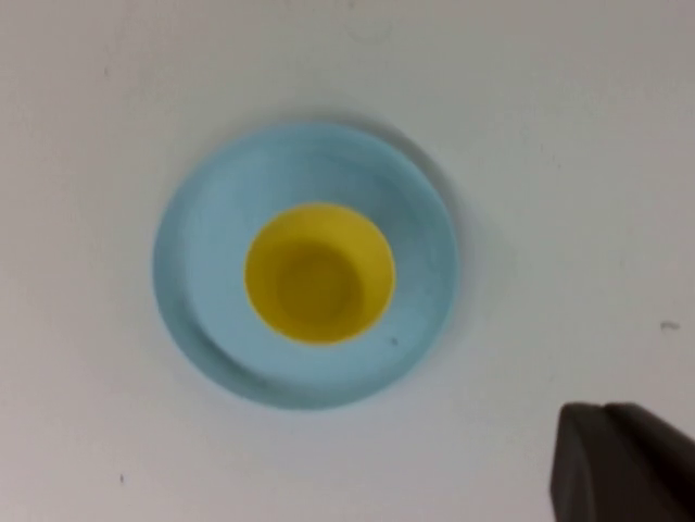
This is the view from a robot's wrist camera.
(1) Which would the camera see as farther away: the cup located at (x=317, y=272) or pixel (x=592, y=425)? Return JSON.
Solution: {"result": "cup located at (x=317, y=272)"}
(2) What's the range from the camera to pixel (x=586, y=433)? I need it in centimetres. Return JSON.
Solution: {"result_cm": 10.1}
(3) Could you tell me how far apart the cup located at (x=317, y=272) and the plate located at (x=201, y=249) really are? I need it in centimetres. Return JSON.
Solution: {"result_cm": 7.3}
